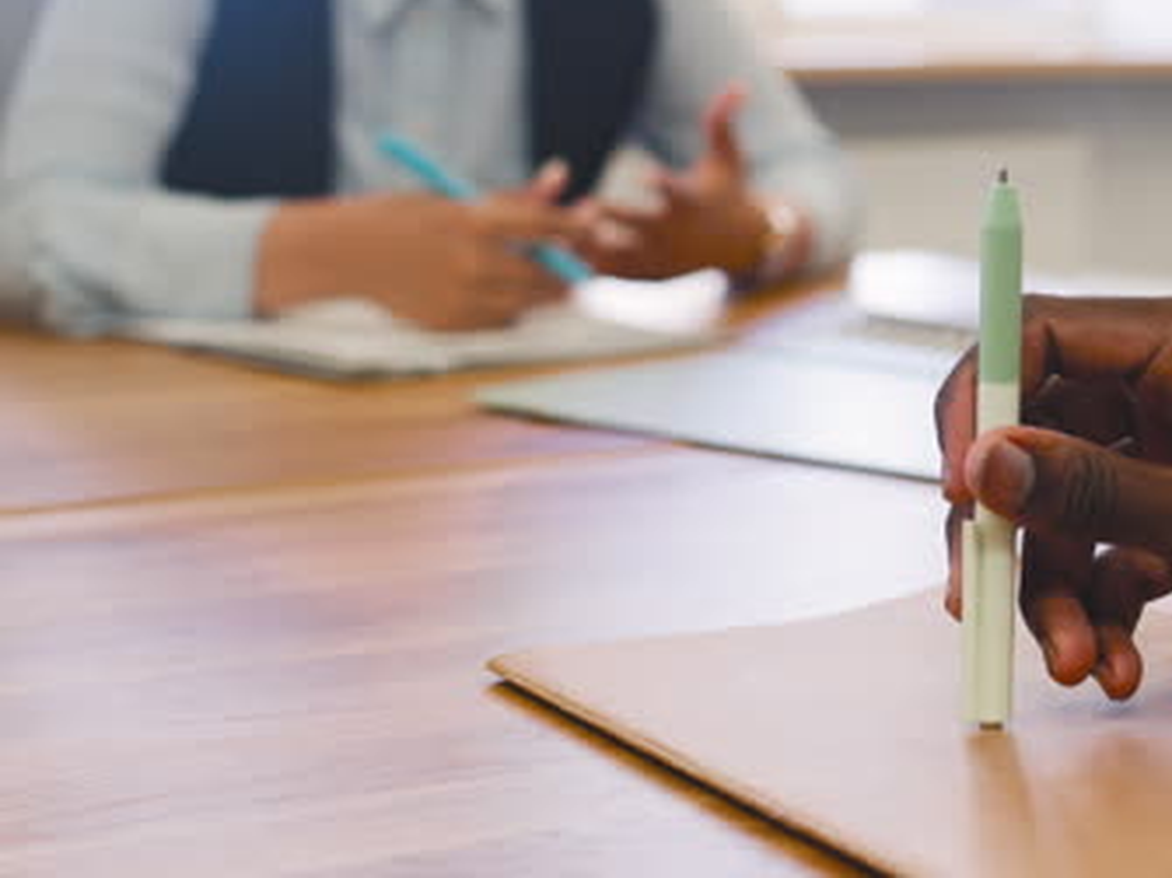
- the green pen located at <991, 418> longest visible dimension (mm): 142
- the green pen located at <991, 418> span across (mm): 9
